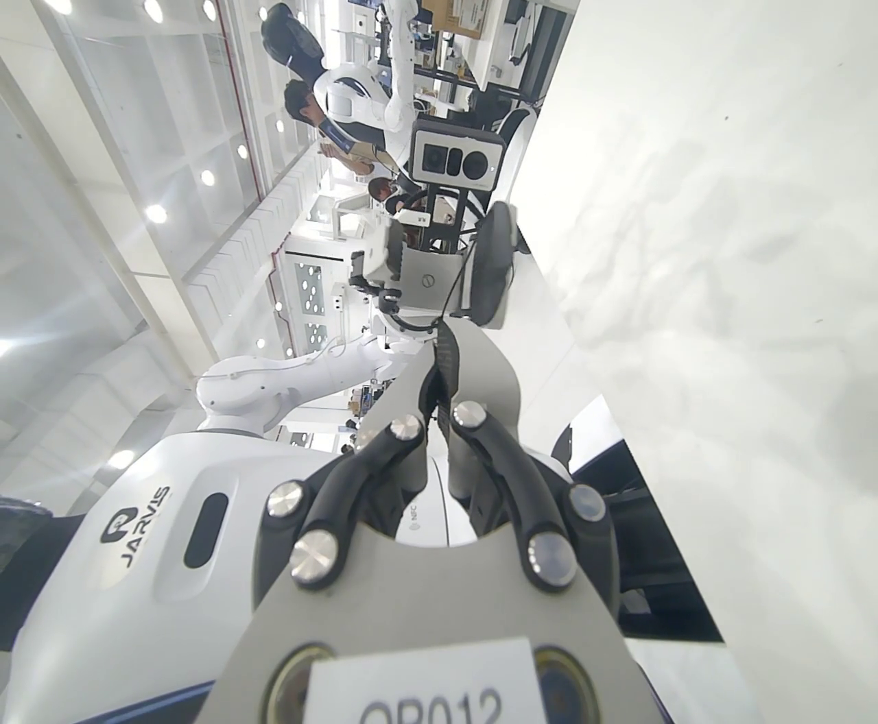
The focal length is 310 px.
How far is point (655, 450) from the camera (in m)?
0.219
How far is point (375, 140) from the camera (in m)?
1.440
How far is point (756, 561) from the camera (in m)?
0.156
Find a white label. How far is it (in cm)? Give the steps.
Position in the image: (485, 682)
Endpoints: (309, 681), (537, 681)
Apparent span = 537 - 309 = 228 px
True span: about 3.3 cm
Distance = focal length * true span / apparent span = 310 * 3.3 / 228 = 4.5 cm
